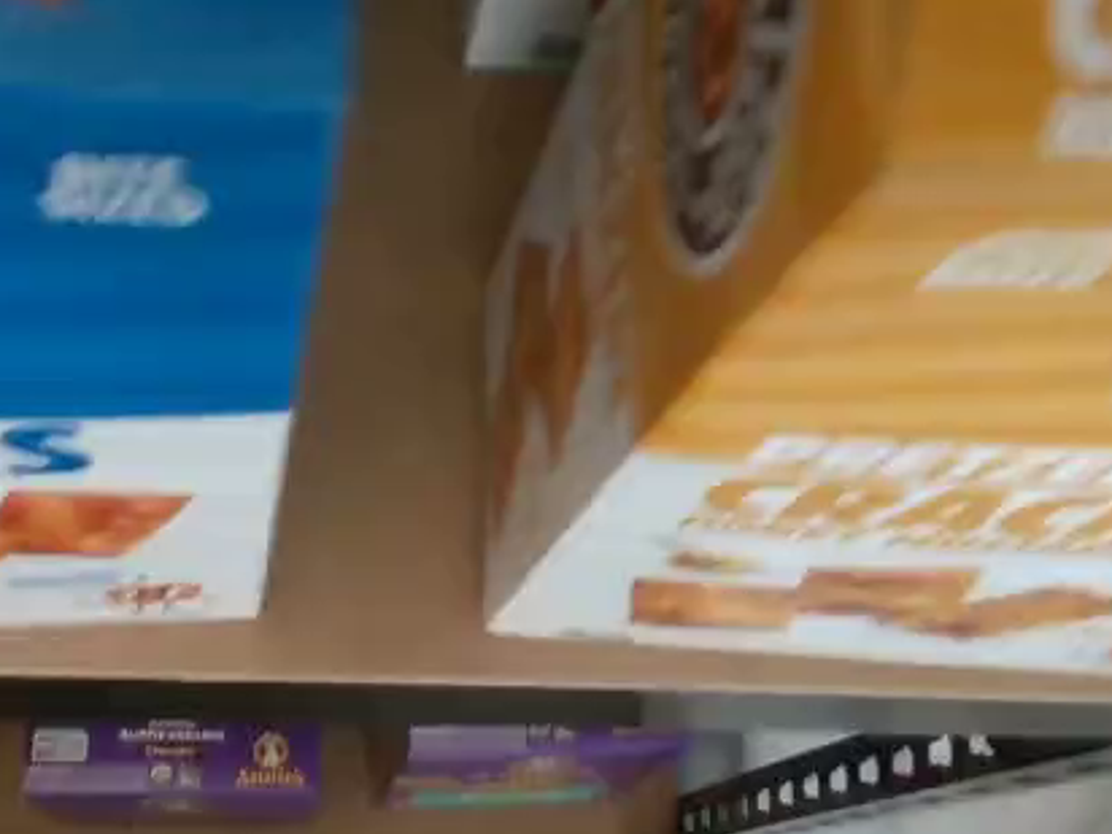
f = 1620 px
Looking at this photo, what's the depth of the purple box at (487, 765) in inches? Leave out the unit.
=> 31.7
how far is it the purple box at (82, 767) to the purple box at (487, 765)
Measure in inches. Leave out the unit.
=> 7.8
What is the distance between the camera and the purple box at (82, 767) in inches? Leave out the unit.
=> 29.7
